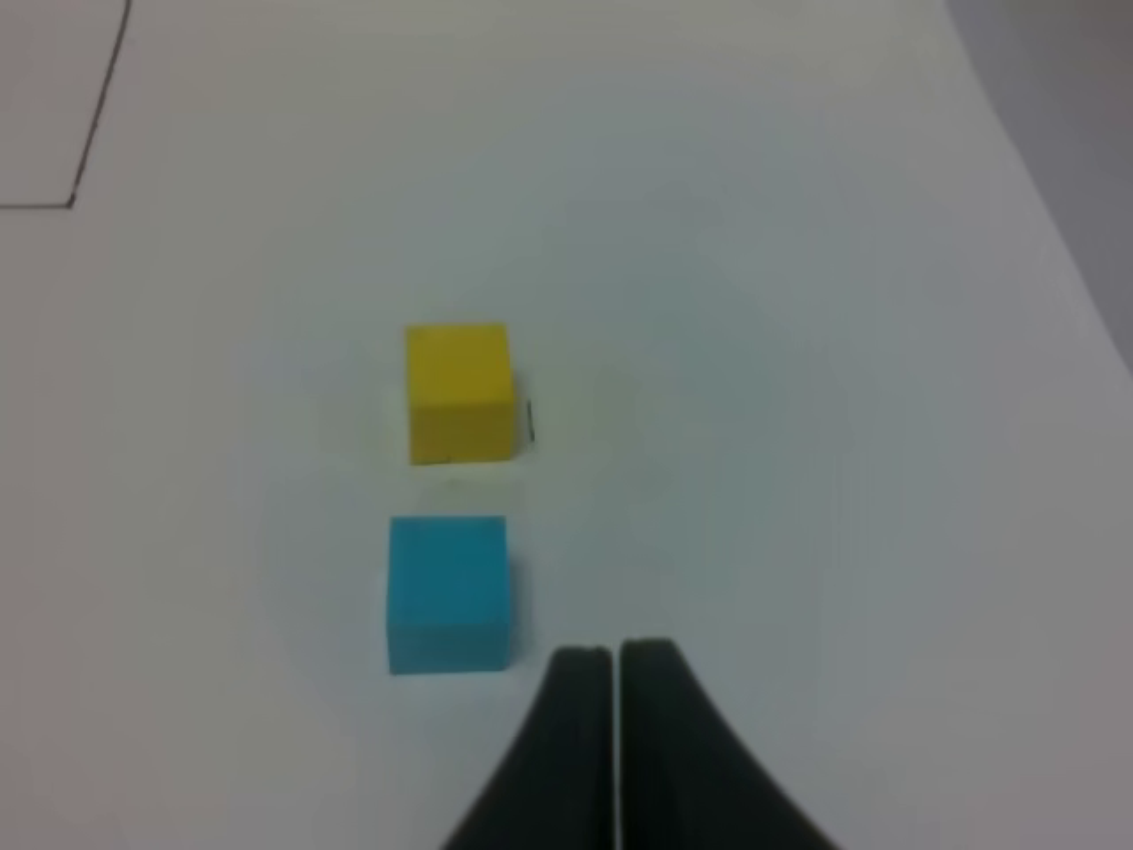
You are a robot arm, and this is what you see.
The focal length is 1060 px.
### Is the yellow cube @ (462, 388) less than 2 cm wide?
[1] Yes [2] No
2

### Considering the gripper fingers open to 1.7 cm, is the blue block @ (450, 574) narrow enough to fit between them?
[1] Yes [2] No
2

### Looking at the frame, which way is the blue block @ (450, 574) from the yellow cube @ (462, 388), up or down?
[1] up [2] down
2

